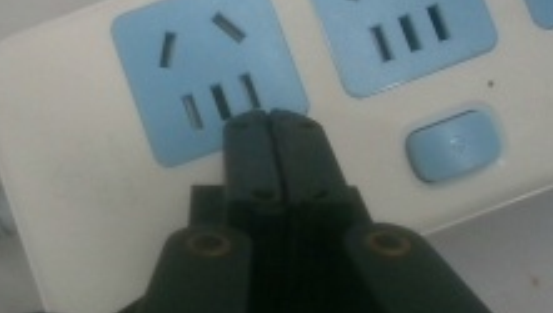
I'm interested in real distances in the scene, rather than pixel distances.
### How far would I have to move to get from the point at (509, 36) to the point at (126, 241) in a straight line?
9.1 cm.

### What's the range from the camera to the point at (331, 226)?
7.9 cm.

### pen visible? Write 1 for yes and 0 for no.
0

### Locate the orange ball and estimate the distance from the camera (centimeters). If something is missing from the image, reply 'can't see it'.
can't see it

